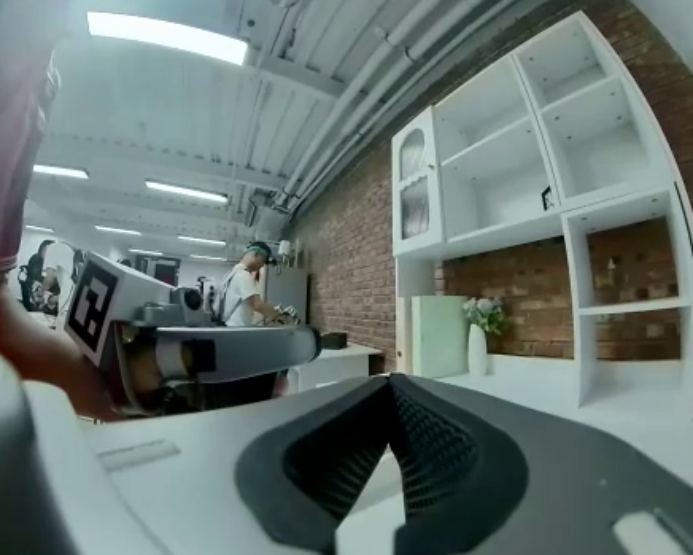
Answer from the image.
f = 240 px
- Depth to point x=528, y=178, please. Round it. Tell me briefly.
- The depth of point x=528, y=178 is 72 cm.
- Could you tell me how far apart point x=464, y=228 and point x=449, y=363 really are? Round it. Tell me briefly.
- The distance of point x=464, y=228 from point x=449, y=363 is about 55 cm.
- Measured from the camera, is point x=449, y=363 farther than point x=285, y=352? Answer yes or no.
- yes
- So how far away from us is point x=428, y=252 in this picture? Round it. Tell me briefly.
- The distance between the lens and point x=428, y=252 is 98 cm.
